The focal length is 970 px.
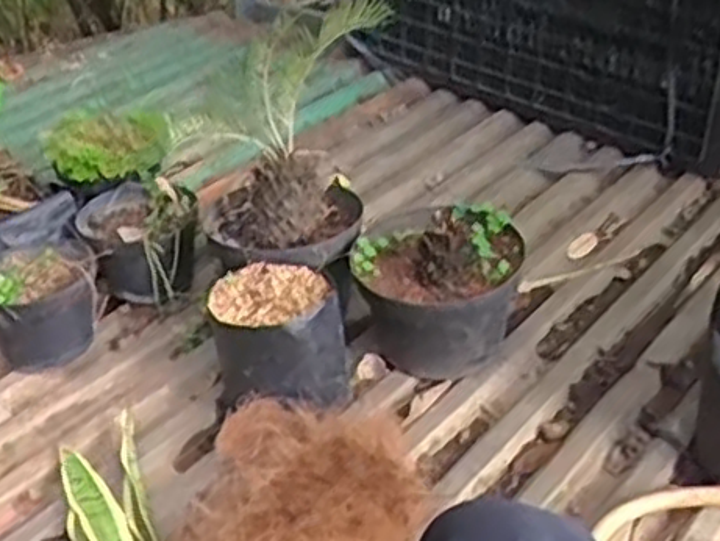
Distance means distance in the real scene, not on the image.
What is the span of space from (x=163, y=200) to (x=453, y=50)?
821mm

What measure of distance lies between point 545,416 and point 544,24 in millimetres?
956

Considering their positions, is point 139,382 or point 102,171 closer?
point 139,382

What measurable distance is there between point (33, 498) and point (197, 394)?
236 millimetres

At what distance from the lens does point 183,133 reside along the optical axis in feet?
3.87

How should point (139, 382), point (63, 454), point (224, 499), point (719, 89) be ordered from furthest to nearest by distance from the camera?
point (719, 89)
point (139, 382)
point (63, 454)
point (224, 499)

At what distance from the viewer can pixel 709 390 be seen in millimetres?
1061

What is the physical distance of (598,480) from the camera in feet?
3.54

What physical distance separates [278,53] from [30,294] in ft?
1.44

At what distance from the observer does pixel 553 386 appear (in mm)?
1177

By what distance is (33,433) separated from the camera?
1173 millimetres

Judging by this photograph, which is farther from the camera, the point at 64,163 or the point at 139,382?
the point at 64,163

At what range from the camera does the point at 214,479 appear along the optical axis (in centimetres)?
101.3

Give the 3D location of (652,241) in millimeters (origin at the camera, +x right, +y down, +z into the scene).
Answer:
(449, -44, 1506)

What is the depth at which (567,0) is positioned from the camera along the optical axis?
177.1 centimetres

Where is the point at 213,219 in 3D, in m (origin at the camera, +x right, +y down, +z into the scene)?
(-0.200, -0.069, 1.327)

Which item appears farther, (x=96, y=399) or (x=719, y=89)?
(x=719, y=89)

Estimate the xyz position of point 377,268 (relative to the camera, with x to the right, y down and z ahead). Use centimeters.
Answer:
(2.1, -0.3, 119.8)

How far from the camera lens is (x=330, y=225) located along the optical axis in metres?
1.31

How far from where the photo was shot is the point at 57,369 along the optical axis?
1.28m

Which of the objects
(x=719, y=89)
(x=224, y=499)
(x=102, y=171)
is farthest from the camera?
(x=719, y=89)

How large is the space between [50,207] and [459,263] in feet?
1.97

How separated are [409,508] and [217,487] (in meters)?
0.20
